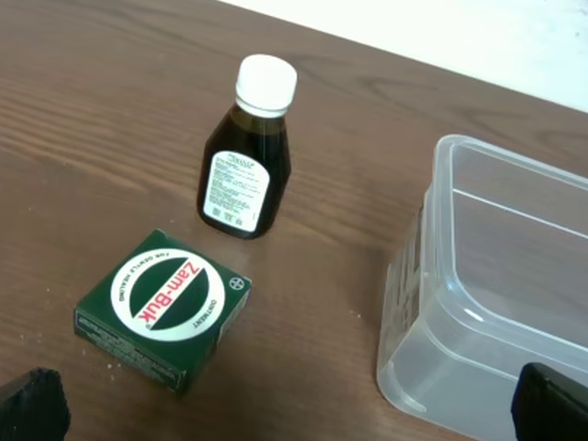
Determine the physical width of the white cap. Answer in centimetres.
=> 2.9
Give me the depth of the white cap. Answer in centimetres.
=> 24.2
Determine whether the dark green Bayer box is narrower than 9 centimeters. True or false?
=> true
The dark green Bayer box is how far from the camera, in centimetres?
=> 22.9
